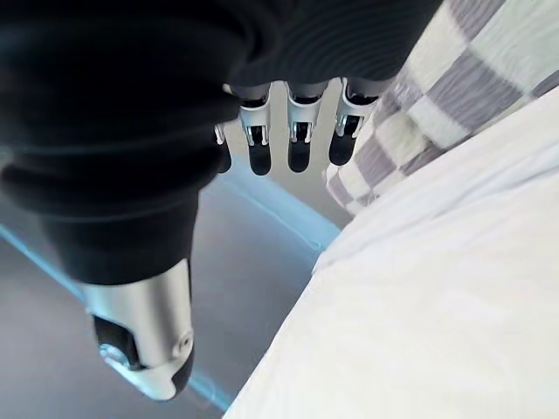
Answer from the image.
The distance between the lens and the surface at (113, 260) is 6.0 cm.
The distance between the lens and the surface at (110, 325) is 7.0 cm.
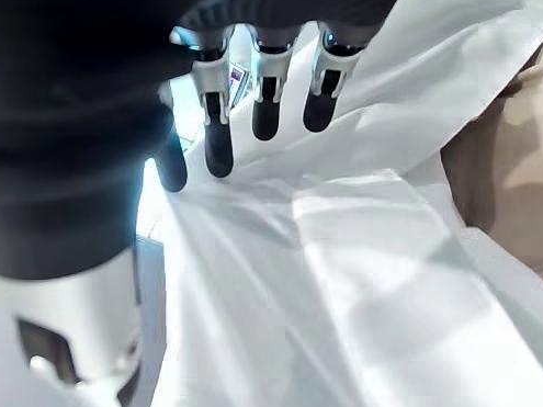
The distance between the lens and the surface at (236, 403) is 13.1 cm.
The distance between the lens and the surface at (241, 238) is 18.1 cm.
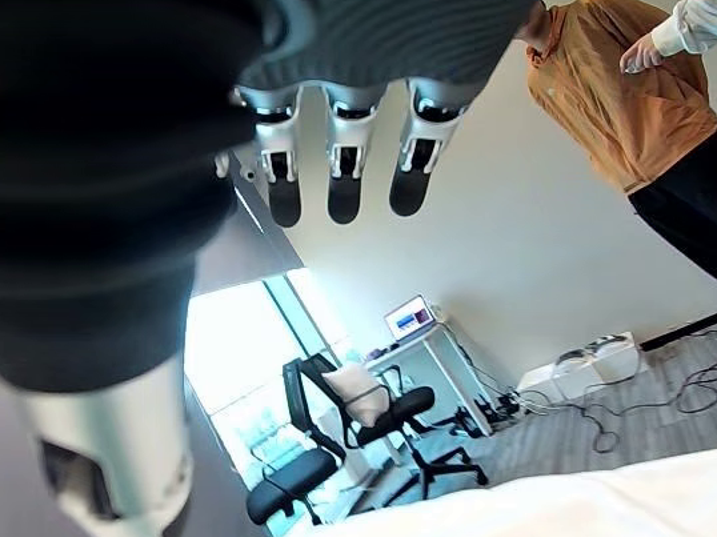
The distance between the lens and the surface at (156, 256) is 6.3 cm.
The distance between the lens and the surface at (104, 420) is 7.1 cm.
